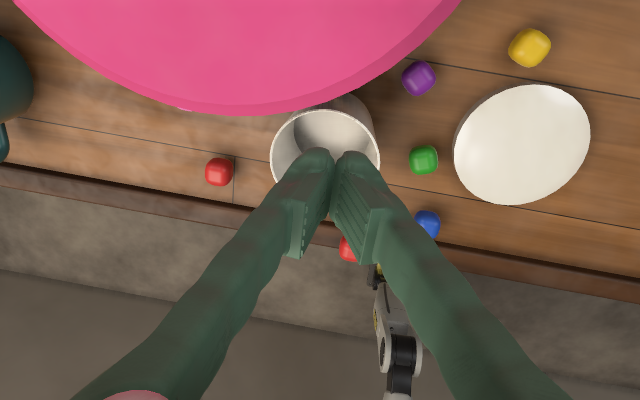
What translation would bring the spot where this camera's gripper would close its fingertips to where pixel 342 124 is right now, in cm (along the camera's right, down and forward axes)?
(1.7, -6.7, 22.2)

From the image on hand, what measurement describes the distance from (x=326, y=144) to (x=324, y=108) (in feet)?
0.326

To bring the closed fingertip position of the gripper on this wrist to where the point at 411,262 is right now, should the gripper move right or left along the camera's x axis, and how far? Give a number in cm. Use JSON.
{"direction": "right", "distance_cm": 2.3}

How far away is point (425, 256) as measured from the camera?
0.393 feet

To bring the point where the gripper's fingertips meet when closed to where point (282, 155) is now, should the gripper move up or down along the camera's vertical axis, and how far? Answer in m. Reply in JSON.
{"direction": "up", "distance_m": 0.033}

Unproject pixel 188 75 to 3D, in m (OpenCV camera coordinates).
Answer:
(-0.093, -0.088, 0.284)

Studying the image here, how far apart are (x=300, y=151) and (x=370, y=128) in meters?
0.105

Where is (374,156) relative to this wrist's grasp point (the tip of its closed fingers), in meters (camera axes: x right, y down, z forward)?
(0.043, -0.030, 0.178)

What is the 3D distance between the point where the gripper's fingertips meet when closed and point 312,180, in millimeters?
29

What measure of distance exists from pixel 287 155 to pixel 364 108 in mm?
85

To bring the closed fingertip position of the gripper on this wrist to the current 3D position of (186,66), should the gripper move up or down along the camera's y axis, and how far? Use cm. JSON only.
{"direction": "up", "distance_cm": 8.5}

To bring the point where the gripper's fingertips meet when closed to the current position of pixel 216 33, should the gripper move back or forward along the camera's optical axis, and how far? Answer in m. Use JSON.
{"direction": "forward", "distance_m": 0.092}

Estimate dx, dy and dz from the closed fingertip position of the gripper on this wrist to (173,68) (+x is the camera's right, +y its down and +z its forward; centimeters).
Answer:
(-10.8, -8.5, 10.6)

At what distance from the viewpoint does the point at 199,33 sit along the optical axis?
0.884 feet

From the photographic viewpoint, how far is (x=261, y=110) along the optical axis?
0.296 m

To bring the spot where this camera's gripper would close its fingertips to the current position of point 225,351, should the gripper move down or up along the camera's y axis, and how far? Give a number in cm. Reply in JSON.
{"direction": "down", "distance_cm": 4.7}

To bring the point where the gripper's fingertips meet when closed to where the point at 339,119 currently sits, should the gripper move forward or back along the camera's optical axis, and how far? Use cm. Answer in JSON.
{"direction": "forward", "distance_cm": 22.0}

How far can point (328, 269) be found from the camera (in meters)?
1.504

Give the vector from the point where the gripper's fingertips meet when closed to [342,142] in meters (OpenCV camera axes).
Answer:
(0.018, -0.050, 0.231)

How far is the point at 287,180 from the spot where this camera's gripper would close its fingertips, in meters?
0.031
